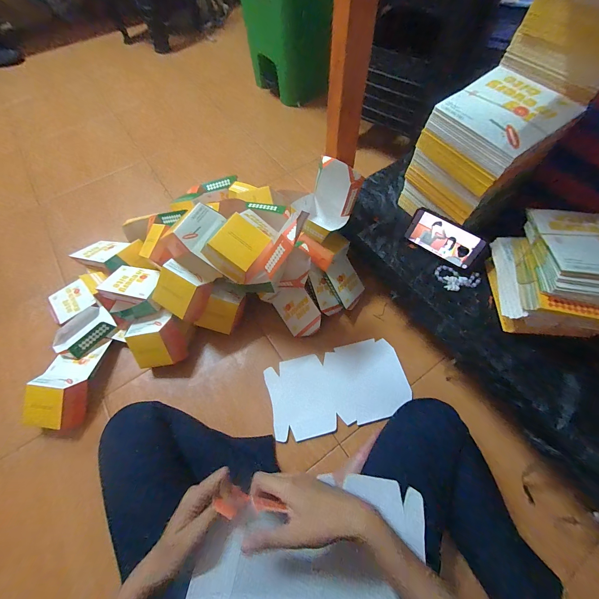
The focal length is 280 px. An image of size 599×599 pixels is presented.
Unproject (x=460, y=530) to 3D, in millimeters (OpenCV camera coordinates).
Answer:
(287, 413, 501)

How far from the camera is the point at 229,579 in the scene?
1.048 ft

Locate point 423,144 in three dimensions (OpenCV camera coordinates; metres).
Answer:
(0.249, -0.313, 0.564)

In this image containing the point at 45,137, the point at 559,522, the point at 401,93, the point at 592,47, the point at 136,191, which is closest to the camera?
the point at 592,47

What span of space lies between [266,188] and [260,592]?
746mm

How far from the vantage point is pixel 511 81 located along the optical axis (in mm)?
503

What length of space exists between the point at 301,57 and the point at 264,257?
0.983m

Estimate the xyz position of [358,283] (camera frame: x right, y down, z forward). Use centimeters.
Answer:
(16.1, -4.4, 75.9)

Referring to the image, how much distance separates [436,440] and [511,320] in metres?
0.272

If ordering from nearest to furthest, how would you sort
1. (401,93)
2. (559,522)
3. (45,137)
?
1. (559,522)
2. (401,93)
3. (45,137)

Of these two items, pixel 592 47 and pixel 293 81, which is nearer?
pixel 592 47

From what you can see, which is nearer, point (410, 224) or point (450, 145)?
point (450, 145)

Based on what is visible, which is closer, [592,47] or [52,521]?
[592,47]

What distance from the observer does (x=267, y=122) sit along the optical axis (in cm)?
119.4

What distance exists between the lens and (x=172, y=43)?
1.458 meters

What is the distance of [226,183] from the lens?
0.833m

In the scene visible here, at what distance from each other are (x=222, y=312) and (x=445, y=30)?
91.9cm

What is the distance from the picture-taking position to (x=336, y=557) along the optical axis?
35.7 centimetres

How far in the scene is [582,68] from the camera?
454 mm

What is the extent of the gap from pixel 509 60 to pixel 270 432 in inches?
34.14

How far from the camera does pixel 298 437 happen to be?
0.606 meters

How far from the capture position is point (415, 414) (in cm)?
56.7

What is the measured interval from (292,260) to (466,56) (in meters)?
0.745
